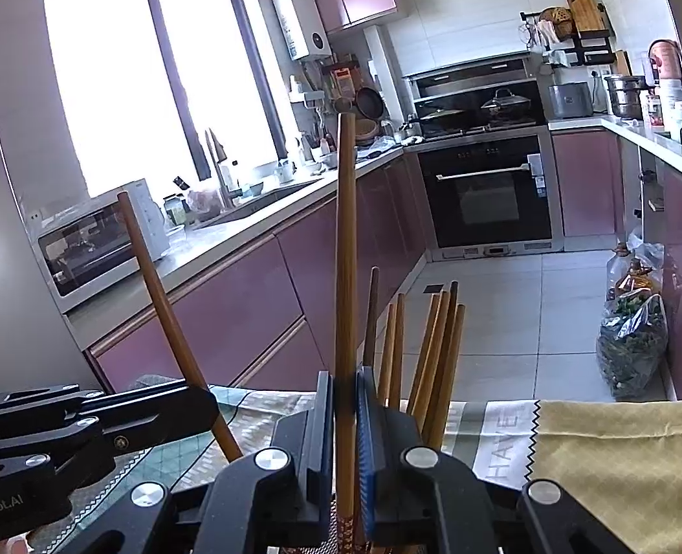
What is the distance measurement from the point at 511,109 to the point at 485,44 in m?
0.63

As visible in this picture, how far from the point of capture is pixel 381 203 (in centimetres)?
212.5

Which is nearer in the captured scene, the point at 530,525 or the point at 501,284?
the point at 530,525

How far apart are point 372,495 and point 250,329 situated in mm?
1141

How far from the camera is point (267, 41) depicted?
2.19 meters

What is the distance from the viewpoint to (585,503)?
223mm

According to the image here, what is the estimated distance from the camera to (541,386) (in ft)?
4.25

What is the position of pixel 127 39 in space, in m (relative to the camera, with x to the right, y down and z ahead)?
(-1.026, -1.149, 1.460)

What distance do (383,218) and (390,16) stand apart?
1530 mm

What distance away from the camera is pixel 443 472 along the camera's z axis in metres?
0.07

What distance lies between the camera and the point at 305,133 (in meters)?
2.41

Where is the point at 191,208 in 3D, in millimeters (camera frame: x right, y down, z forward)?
(-644, -300, 1619)

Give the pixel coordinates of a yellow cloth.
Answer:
(681, 477)

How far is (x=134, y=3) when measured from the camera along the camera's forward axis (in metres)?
1.47

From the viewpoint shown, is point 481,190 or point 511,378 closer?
point 511,378

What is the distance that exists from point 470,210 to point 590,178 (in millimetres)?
790

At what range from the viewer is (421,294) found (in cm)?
225.8

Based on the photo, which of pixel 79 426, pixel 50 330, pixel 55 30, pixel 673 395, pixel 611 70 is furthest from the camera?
pixel 611 70
